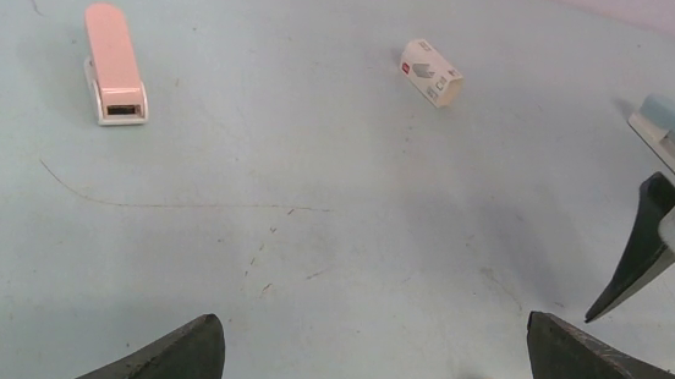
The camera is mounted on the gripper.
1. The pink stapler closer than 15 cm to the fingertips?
nope
